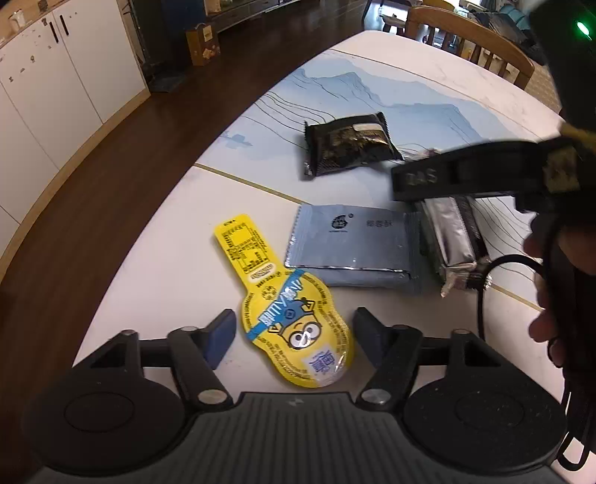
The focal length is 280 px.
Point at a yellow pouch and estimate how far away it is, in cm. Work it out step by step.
Pixel: (290, 318)
Edge pixels: (245, 332), (309, 274)
Size in pixels = √((309 − 245)² + (332 − 274)²) = 86 px
True size ≈ 5.1 cm
Depth = focal length × true size / size in pixels = 280 × 5.1 / 86 = 16.6 cm
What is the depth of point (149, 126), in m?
1.384
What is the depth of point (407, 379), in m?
0.066
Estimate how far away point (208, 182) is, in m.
0.217
